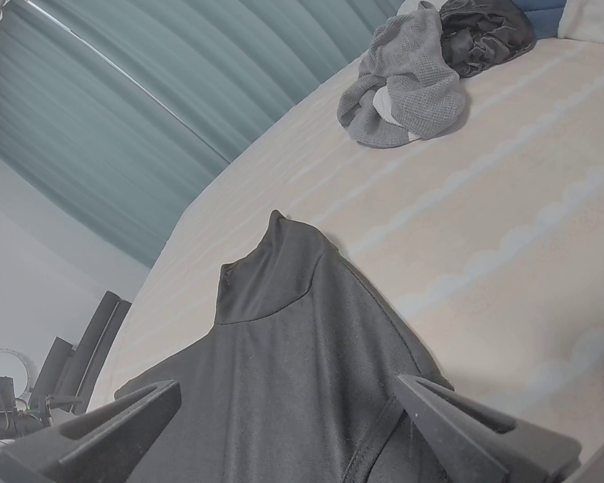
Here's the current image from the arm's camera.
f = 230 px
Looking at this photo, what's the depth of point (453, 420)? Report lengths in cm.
The z-distance from the camera to point (453, 420) is 5.1 cm.
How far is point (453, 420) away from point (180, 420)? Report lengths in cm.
In the real scene, point (453, 420) and point (180, 420) are separated by 28.2 cm, point to point.
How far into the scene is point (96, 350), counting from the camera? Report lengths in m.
The range from the camera to point (96, 350) is 1.455 m.
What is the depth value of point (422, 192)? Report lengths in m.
The distance between the lens and point (422, 192) is 0.197 m.
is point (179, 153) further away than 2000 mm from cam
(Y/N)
N
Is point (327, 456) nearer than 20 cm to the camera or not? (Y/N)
Y
